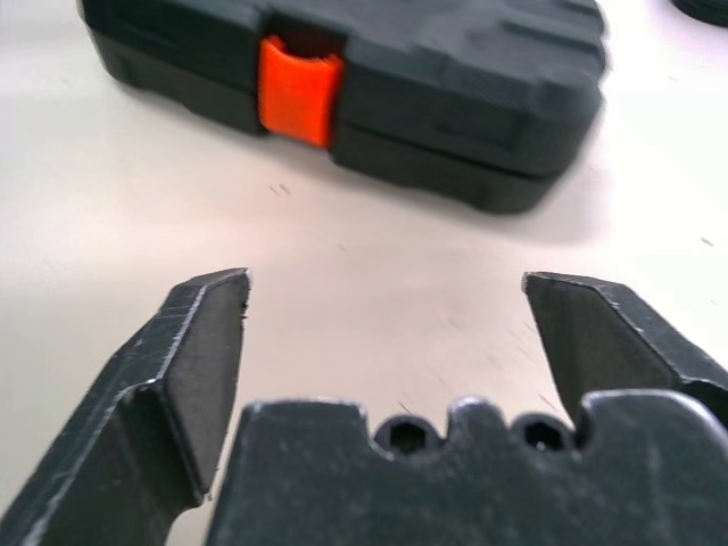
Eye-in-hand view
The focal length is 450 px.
Determine the distance from the case at (455, 68) to pixel (640, 413). No need to be exact. Use a full sentence. -> Measured in 3D, the distance from the case at (455, 68) to pixel (640, 413) is 5in.
So how far away from us is the case at (455, 68) in this picture? No need to be exact. Use a full sentence. -> The case at (455, 68) appears at a camera distance of 6in.
What depth does the camera see pixel (168, 322) at? No need to be exact. Use a full sentence. -> From the viewpoint of this photo, pixel (168, 322) is 3in away.
Tell me how far into the scene pixel (98, 41) sits, measured from the camera. No need to be exact. Use a full sentence. -> In this image, the depth of pixel (98, 41) is roughly 8in.
Report the depth value at pixel (640, 413). No need to be exact. Use a full sentence. -> The photo places pixel (640, 413) at a depth of 2in.
Estimate the distance from the camera to pixel (373, 99). No need to be exact. Use a full sentence. -> The range from the camera to pixel (373, 99) is 7in.
Which of these two is further from the camera: pixel (421, 96), pixel (605, 331)? Use a full sentence. -> From the camera's viewpoint, the farther of pixel (421, 96) and pixel (605, 331) is pixel (421, 96).
